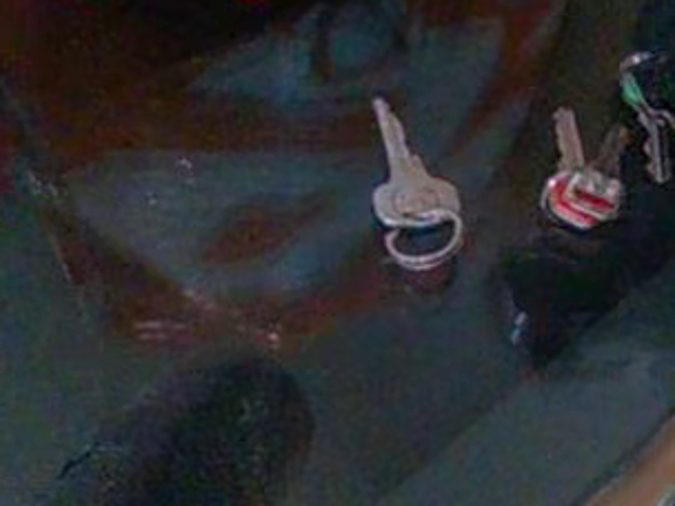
Pixel (391,340) is how far from the camera (cm)? 27.7 cm
Pixel (642,238) is how far from the camera (cm)? 29.1 cm
The single silver key seen at (414,203) is how far from the camera (cm)? 29.8 cm
Pixel (23,203) is how far from the camera (cm)? 30.5 cm
Pixel (465,496) is how far from the camera (cm)? 25.1 cm
Pixel (360,265) is how far from the camera (cm)? 29.1 cm
When you look at this picture and think about how far things are from the camera, which would you say is nearer, pixel (236,61) or pixel (378,476)? Pixel (378,476)
